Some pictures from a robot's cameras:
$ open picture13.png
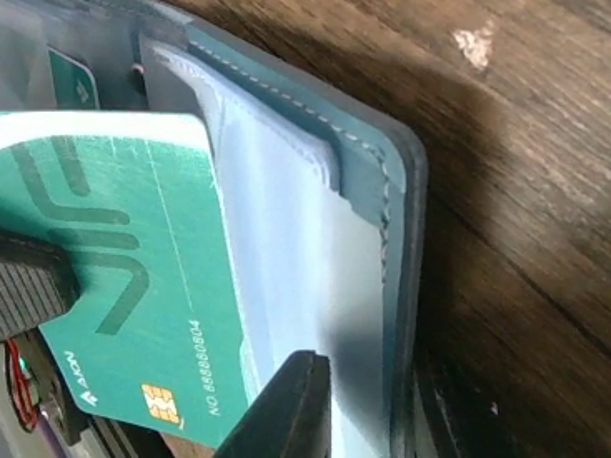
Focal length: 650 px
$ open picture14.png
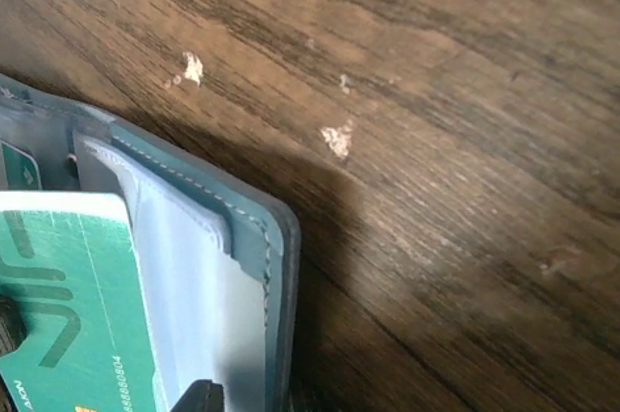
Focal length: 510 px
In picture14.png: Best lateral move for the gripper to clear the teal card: right.
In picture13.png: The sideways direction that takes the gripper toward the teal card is left.
